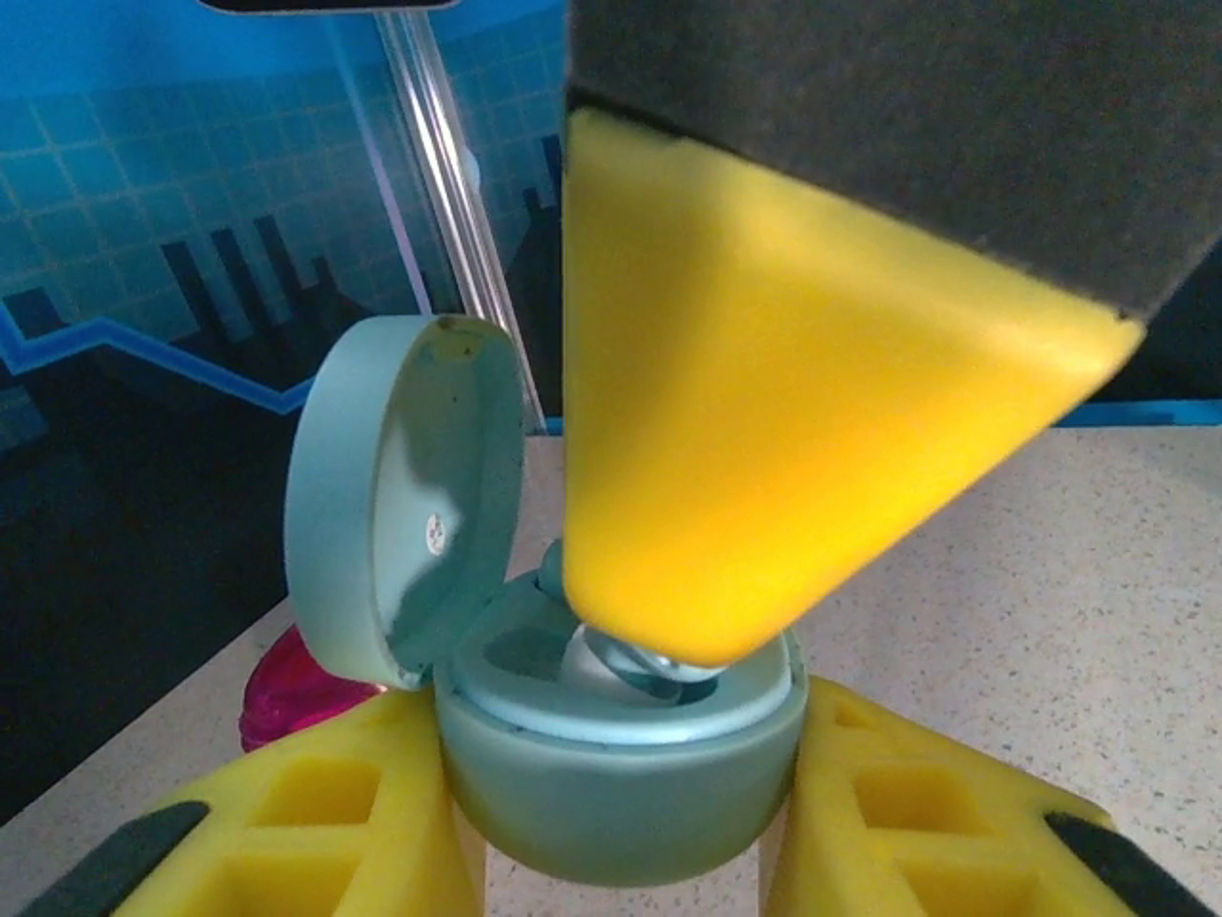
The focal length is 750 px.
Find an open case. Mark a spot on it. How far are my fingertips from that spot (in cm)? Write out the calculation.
Where the fingertips would meet: pixel (620, 730), depth ≈ 9.3 cm
Open case: pixel (611, 765), depth ≈ 5.9 cm
Ahead = object depth - fingertip depth = 5.9 - 9.3 = -3.4 cm
Right of the fingertips ≈ -0.1 cm
Down from the fingertips ≈ -1.0 cm
Total distance = sqrt(ahead^2 + right^2 + down^2) = sqrt((-3.4)^2 + (-0.1)^2 + (-1.0)^2) = 3.5 cm
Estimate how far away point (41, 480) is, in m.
0.482
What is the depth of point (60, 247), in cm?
49.3
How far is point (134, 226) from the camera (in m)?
0.534
